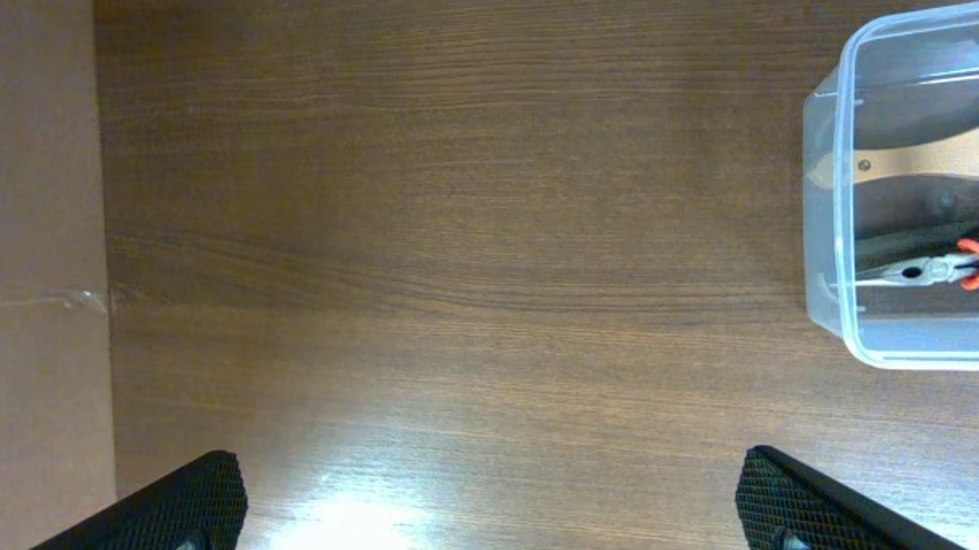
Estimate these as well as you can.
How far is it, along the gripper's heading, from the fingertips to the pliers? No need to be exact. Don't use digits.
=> Twenty-four centimetres
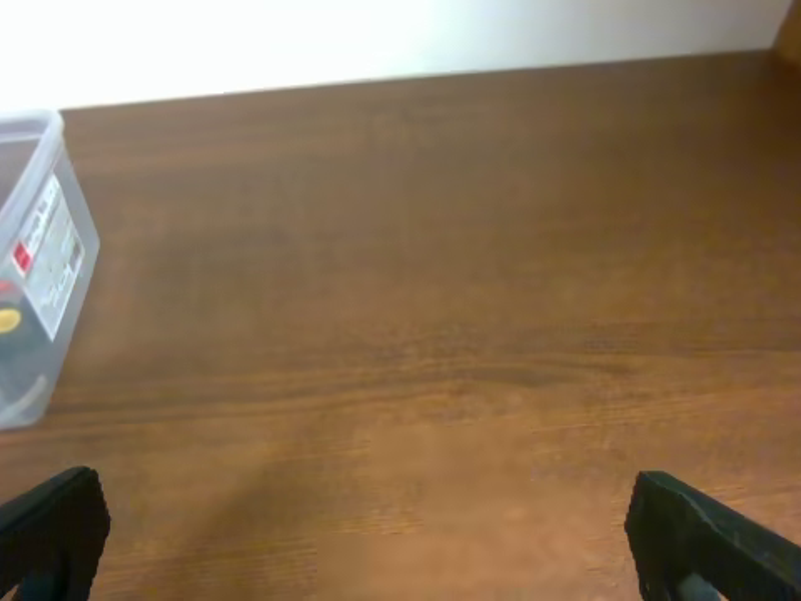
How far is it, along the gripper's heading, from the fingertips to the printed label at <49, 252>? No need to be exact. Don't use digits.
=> Twenty-one centimetres
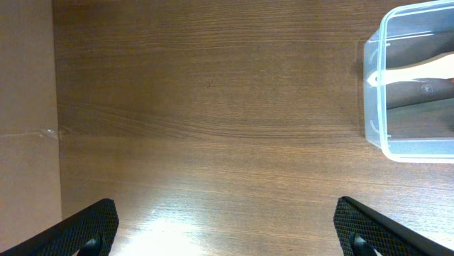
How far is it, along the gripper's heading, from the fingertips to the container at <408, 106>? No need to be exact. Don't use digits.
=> Twenty-seven centimetres
